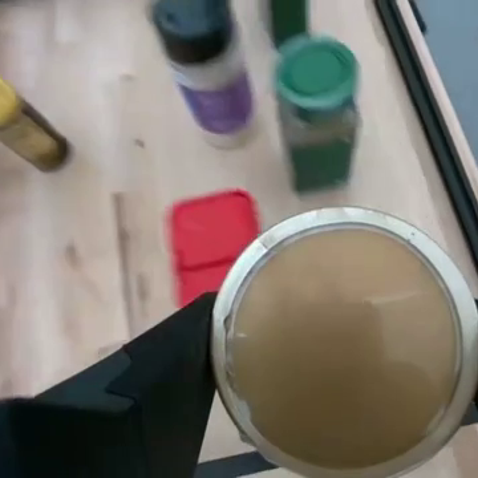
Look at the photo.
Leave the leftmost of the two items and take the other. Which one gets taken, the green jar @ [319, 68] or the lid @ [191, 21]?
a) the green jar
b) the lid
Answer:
a)
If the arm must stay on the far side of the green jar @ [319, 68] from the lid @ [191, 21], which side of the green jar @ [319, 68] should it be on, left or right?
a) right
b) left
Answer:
a)
